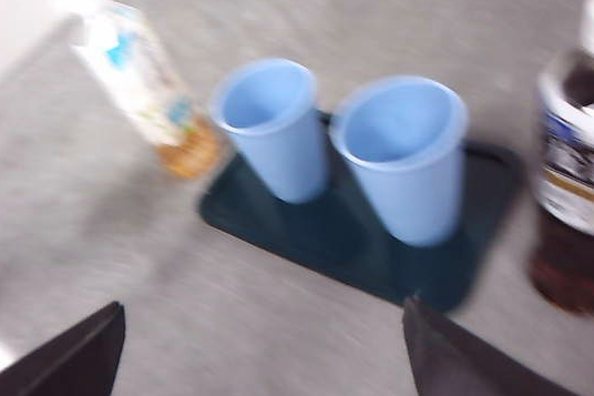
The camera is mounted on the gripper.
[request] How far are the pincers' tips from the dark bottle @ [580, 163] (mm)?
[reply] About 184 mm.
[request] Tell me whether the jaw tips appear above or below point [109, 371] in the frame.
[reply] Above.
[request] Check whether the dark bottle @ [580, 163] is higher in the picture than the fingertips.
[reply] Yes.
